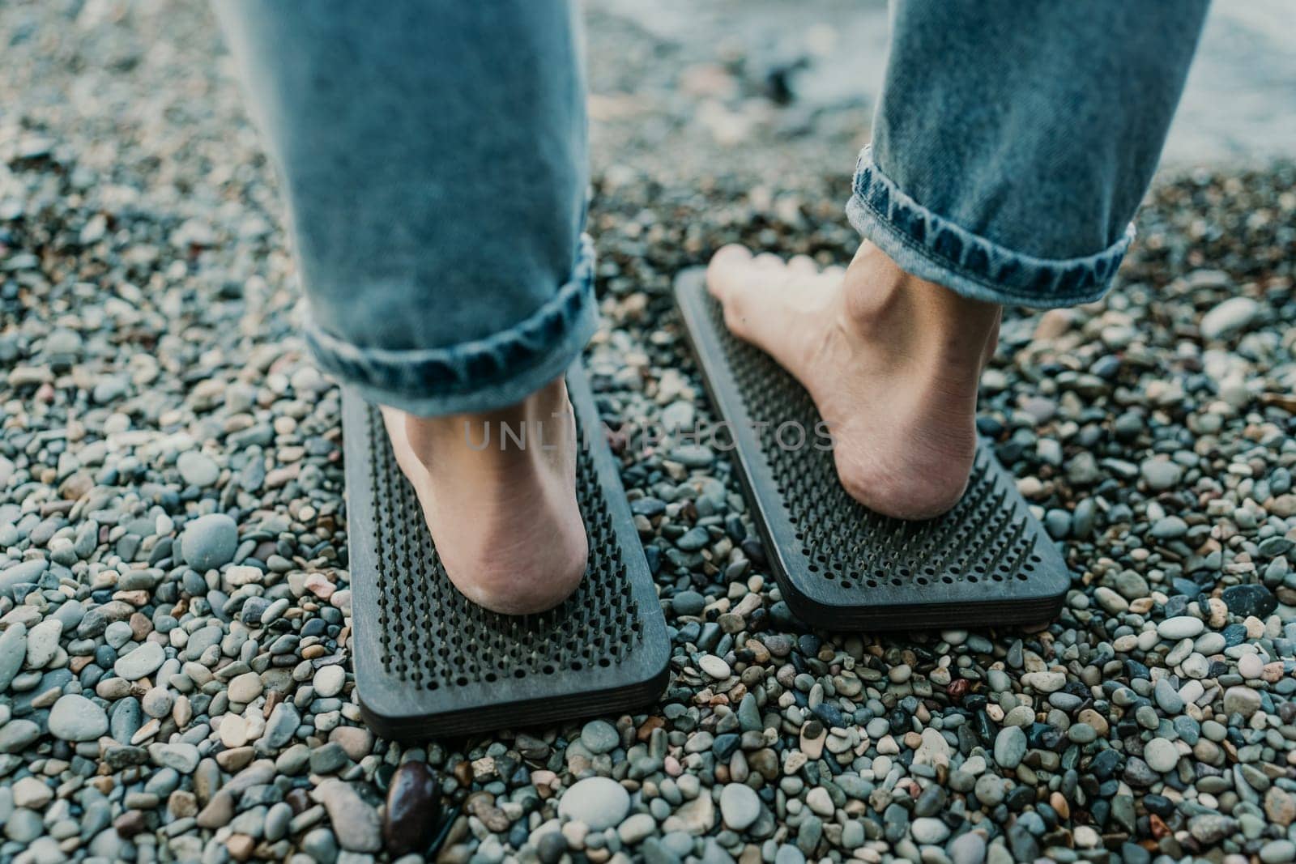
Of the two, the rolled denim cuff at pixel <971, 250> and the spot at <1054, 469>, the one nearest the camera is the rolled denim cuff at pixel <971, 250>.
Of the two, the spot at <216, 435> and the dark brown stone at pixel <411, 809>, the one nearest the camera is the dark brown stone at pixel <411, 809>.
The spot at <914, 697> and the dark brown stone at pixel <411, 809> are twenty-seven centimetres apart.
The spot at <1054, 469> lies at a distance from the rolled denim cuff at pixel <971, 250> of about thirty centimetres.
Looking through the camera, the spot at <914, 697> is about sixty-eight centimetres away.
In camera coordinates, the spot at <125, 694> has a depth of sixty-six centimetres.
